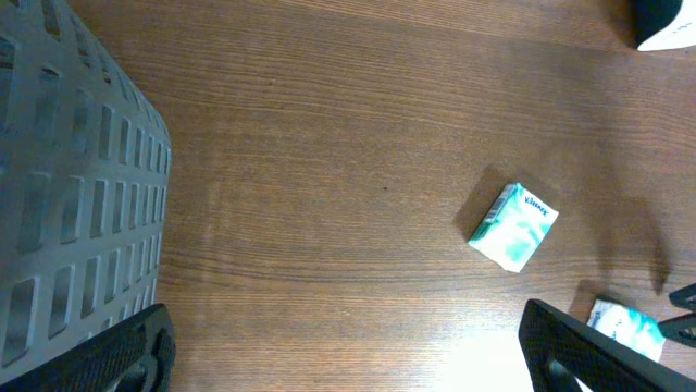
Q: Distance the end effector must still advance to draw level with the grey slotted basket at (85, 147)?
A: 72 millimeters.
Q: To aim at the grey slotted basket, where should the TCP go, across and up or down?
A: Left: 112 millimeters, then up: 26 millimeters.
